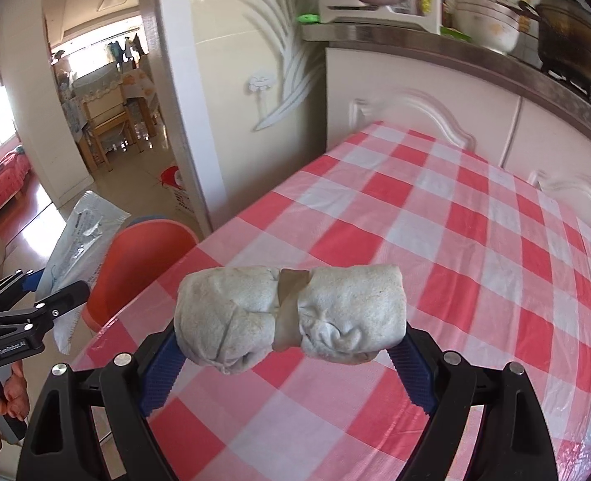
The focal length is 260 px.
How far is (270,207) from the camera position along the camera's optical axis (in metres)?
0.291

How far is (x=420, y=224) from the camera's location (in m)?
0.257

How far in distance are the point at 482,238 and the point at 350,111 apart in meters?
0.402

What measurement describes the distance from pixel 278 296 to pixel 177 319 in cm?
4.1

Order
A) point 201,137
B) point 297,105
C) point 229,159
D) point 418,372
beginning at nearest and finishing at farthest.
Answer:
point 418,372
point 201,137
point 229,159
point 297,105

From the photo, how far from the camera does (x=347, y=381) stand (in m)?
0.157

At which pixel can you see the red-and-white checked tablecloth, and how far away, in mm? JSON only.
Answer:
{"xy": [436, 237], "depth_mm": 241}

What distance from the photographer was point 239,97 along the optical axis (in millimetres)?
452

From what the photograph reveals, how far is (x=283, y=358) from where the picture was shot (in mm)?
174

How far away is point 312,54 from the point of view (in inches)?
19.98

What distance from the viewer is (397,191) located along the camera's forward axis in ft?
0.975

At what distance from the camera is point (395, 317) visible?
0.285 ft

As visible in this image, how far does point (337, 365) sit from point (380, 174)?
25.5 cm

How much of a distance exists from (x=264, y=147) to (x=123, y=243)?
1.258 ft

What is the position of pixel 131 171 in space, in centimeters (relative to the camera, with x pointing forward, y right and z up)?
(170.2, -133.6, 56.5)

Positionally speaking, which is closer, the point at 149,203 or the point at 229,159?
the point at 229,159

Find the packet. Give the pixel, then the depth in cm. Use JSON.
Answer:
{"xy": [81, 249], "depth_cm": 15.9}

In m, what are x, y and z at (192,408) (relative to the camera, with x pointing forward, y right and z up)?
(0.146, -0.075, -0.124)

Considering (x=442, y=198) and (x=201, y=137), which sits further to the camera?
(x=201, y=137)

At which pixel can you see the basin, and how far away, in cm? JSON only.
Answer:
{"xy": [143, 258], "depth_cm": 41.7}
